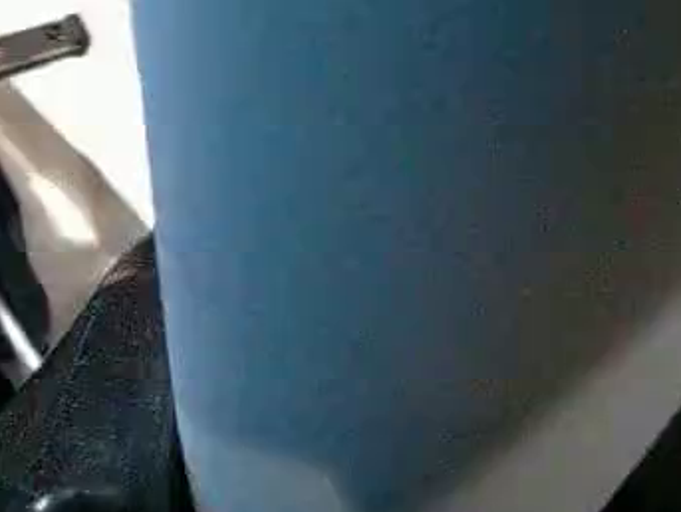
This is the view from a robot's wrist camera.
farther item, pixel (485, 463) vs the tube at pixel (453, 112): Pixel (485, 463)
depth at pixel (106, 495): 64 mm
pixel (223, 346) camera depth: 64 mm
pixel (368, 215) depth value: 52 mm
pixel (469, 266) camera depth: 53 mm
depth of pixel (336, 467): 68 mm
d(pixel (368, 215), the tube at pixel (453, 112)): 9 mm
